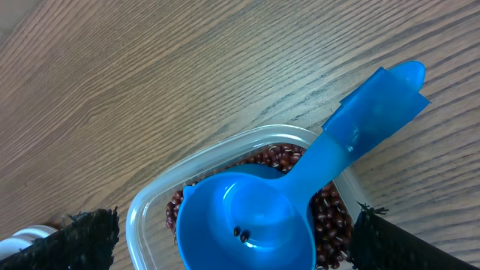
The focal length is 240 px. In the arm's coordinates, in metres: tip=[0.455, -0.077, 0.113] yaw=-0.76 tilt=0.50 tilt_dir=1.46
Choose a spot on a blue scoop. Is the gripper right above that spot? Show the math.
Blue scoop: pixel (237, 199)
Going straight down, the gripper lands at: (283, 170)
Error right in the picture ≈ -0.029 m
Error up in the picture ≈ -0.018 m
Picture right, in the arm's axes = (cos(yaw), sin(yaw)) = (cos(-0.76), sin(-0.76)) = (0.725, -0.689)
Picture up, in the arm's axes = (-sin(yaw), cos(yaw)) = (0.689, 0.725)
Move = error right × picture right + error up × picture up = -0.029 × (0.725, -0.689) + (-0.018) × (0.689, 0.725) = (-0.033, 0.007) m
Target = tip + move = (0.455, -0.077) + (-0.033, 0.007) = (0.422, -0.070) m
Length of the move = √((-0.033)² + 0.007²) = 0.034 m
Lined up (within 0.02 m)? 0.034 ≥ 0.02, so no
